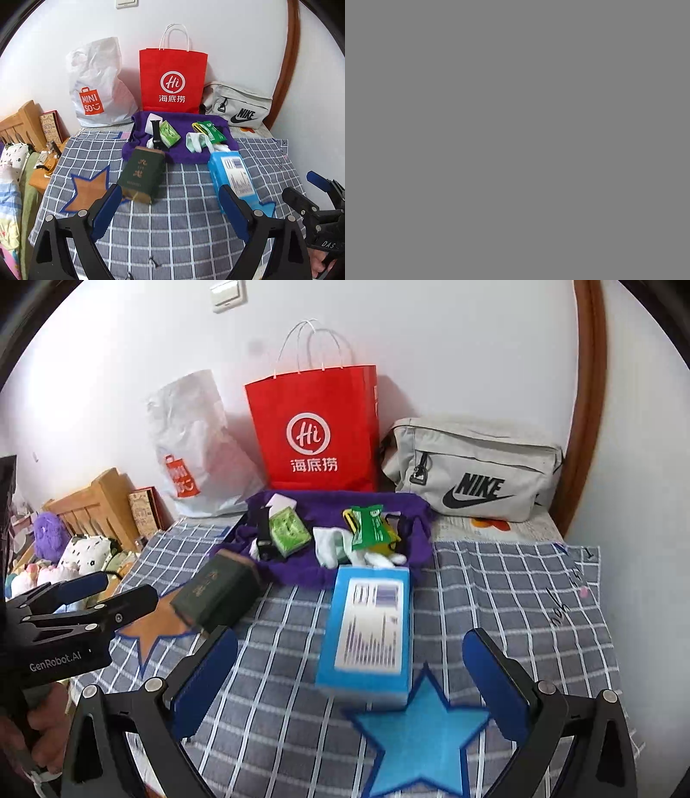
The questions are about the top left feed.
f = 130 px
* **camera-nearest of the point at (x=195, y=69) and the grey pouch @ (x=237, y=107):** the point at (x=195, y=69)
* **camera-nearest of the checked cloth @ (x=183, y=215) and the towel white socks @ (x=196, y=142):** the checked cloth
* **camera-nearest of the red paper bag @ (x=172, y=80) and the dark green box @ (x=140, y=177):** the dark green box
* **camera-nearest of the black strap @ (x=156, y=133) and the point at (x=66, y=121):** the black strap @ (x=156, y=133)
* **camera-nearest of the point at (x=216, y=124) and the white plastic bag @ (x=97, y=86):** the white plastic bag @ (x=97, y=86)
